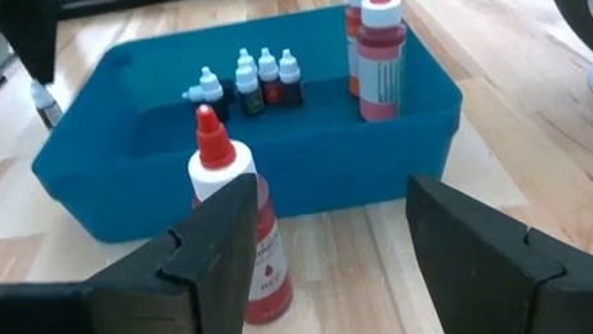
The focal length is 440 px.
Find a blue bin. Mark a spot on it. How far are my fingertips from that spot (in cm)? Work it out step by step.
Where the fingertips would meet: at (333, 188), depth ≈ 10.9 cm
Blue bin: at (335, 160), depth ≈ 25.2 cm
Ahead = object depth − fingertip depth = 25.2 − 10.9 = 14.3 cm
Right of the fingertips ≈ 1.5 cm
Down from the fingertips ≈ 0.9 cm
Total distance = √(ahead² + right² + down²) = √(14.3² + 1.5² + 0.9²) = 14.4 cm
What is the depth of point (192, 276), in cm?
6.0
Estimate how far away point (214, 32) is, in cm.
39.1
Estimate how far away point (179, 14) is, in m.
0.653
